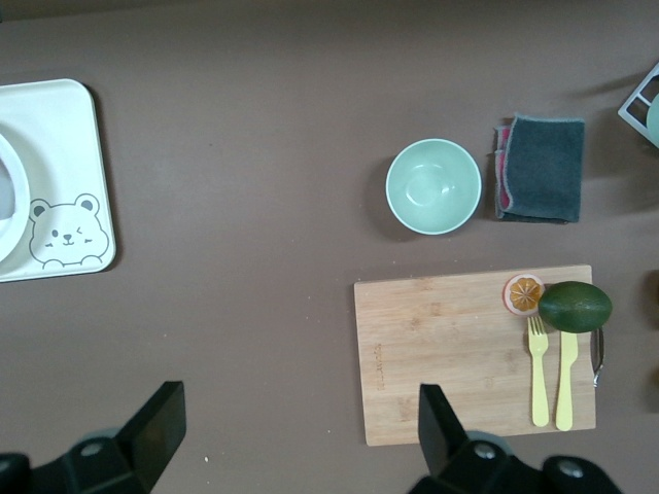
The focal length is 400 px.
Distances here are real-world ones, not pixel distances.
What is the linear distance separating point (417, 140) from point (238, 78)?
0.261 meters

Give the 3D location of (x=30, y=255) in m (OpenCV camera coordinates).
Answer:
(-0.431, 0.010, 0.564)

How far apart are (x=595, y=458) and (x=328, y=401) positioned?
1.313 feet

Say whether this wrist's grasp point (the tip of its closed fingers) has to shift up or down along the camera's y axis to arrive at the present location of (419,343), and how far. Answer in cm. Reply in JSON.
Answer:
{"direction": "down", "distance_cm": 7.2}

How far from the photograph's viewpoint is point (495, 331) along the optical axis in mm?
553

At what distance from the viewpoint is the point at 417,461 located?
0.584 meters

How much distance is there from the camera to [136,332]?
0.574 meters

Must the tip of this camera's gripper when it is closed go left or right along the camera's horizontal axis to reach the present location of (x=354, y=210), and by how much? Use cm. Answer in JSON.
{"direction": "right", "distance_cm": 4.2}

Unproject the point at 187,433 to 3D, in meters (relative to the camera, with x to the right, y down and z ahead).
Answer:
(-0.213, 0.274, 0.585)

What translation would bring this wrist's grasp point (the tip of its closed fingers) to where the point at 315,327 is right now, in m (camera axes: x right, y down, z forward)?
(-0.013, 0.053, 0.407)

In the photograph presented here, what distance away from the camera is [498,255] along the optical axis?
0.558 metres

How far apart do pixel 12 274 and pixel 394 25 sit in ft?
2.105

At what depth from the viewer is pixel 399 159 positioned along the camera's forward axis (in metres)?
0.502

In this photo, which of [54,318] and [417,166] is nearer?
[417,166]

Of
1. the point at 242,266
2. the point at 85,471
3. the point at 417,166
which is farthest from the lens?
the point at 242,266

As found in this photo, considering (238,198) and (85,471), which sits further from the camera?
(238,198)

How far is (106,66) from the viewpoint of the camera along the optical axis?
0.546 metres

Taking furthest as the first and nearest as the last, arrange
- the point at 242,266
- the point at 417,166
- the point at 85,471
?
the point at 242,266 → the point at 417,166 → the point at 85,471

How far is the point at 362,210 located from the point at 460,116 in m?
0.186

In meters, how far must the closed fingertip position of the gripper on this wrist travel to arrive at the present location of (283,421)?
0.465

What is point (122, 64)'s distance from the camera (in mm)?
546

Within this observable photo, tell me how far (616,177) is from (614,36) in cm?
18.9

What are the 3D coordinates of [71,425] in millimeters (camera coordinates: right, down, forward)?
(-385, 262, 584)

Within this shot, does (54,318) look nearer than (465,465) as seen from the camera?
No

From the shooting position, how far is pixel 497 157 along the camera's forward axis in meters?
0.537

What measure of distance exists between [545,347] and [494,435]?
14.7 centimetres

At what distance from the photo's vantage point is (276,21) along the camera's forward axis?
0.539 m
